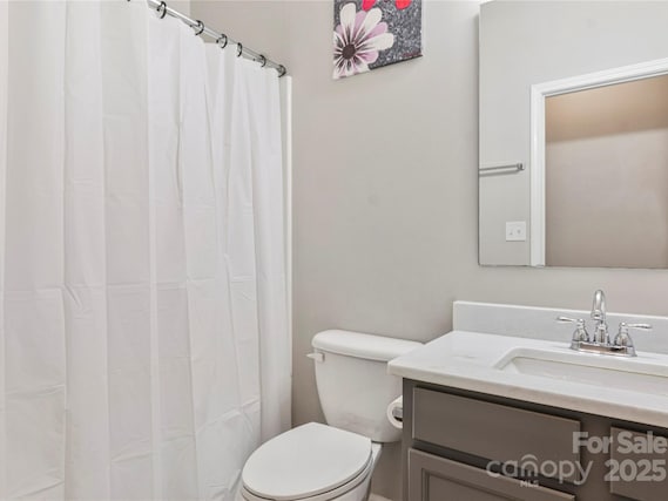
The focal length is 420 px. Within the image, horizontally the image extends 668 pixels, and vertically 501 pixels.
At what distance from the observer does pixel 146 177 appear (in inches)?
48.1

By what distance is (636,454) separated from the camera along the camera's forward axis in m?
0.77

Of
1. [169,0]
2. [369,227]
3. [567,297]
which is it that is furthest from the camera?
[169,0]

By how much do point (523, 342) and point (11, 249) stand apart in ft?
4.53

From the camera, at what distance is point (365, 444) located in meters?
1.41

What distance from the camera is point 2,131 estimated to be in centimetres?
100

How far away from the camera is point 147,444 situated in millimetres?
1233

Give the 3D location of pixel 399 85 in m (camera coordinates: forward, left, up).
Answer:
(1.57, -0.24, 0.61)

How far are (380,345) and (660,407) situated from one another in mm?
837

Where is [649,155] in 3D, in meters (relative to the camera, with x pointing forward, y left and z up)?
(1.18, -0.86, 0.26)

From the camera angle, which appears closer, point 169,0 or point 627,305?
point 627,305

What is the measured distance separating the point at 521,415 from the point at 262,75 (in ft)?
5.00

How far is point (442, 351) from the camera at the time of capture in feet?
3.67

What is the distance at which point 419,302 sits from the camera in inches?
60.9

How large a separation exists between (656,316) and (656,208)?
0.29 meters

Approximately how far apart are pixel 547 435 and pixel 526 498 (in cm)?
14

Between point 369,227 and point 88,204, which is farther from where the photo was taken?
point 369,227

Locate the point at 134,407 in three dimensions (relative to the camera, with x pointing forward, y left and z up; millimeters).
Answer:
(1209, 584, -460)

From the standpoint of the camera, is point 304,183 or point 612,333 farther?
point 304,183

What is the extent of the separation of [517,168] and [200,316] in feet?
3.74

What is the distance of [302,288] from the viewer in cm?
186

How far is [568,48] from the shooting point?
4.17ft

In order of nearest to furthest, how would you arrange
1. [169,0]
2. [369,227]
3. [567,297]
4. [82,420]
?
[82,420], [567,297], [369,227], [169,0]
